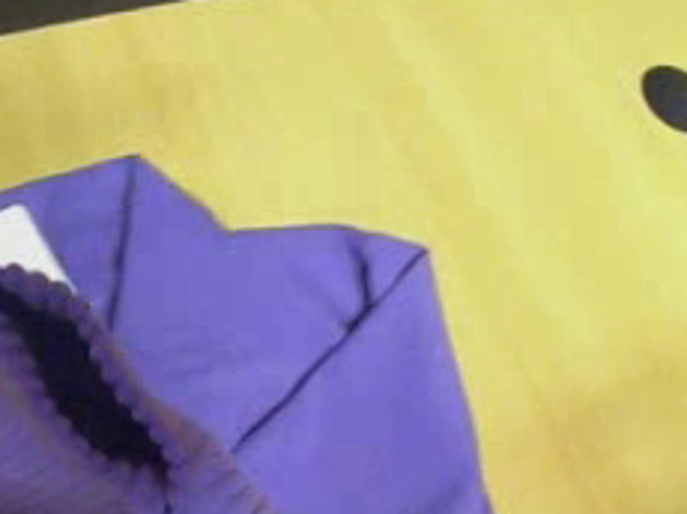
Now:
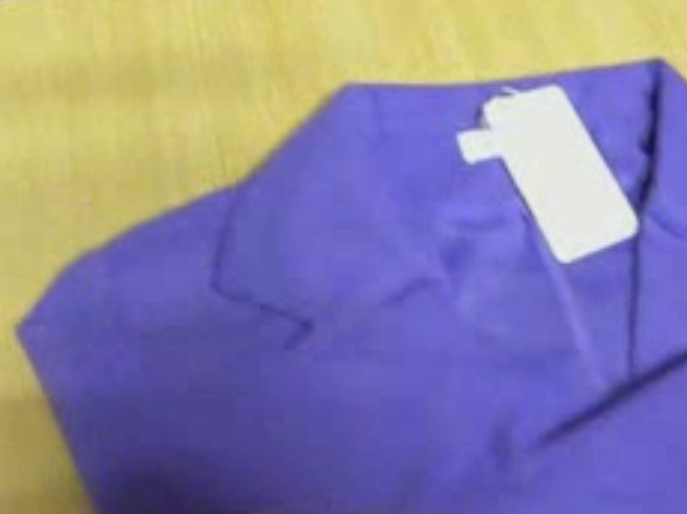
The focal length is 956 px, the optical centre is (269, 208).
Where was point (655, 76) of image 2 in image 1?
[131, 176]
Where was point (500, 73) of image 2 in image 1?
out of view
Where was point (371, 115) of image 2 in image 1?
out of view
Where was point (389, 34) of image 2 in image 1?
out of view
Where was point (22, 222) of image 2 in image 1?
out of view
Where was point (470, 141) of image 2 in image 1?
out of view
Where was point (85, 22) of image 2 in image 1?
out of view
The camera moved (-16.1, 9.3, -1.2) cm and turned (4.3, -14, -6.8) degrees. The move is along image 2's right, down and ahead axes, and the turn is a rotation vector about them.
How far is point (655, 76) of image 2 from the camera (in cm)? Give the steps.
In image 1: (131, 176)
Lens distortion: too large to triangulate
Depth by eye ~ 48.3 cm
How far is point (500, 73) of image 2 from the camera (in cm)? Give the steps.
In image 1: out of view, so can't triangulate
Depth by eye ~ 49.8 cm
